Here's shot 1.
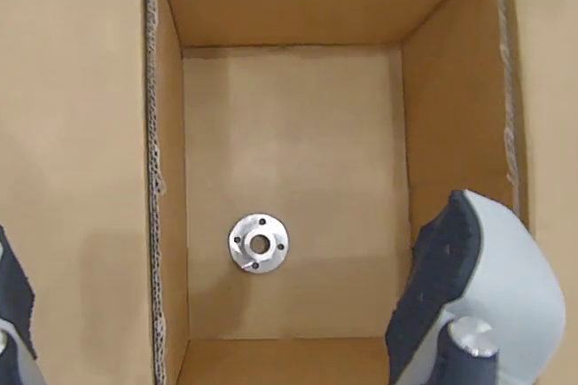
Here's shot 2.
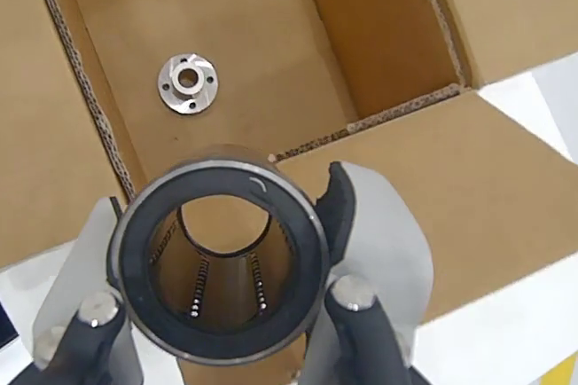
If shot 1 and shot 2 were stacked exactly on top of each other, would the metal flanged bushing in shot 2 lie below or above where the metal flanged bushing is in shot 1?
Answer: above
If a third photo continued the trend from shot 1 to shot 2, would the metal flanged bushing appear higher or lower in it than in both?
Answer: higher
